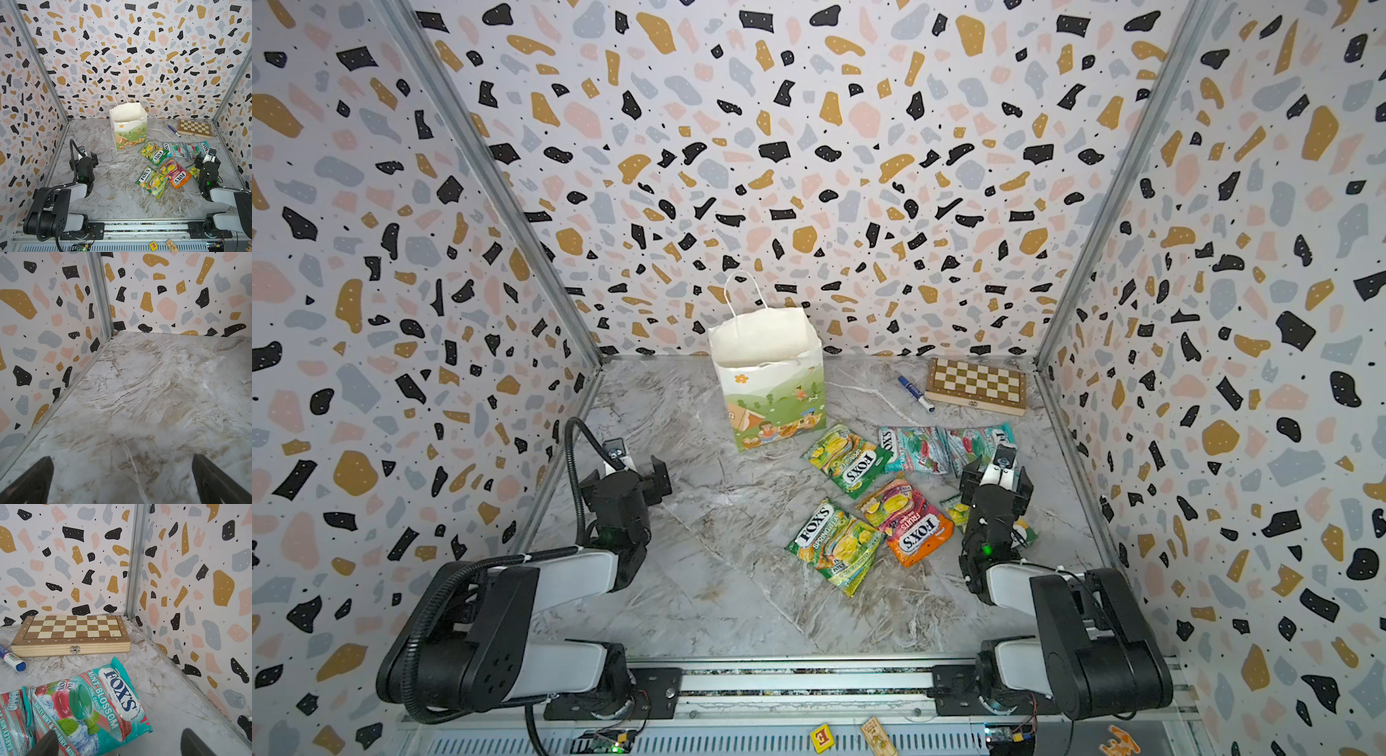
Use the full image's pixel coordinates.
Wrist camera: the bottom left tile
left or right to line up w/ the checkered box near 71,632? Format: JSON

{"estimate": "left"}

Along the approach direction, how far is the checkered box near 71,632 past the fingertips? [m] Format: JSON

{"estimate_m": 0.274}

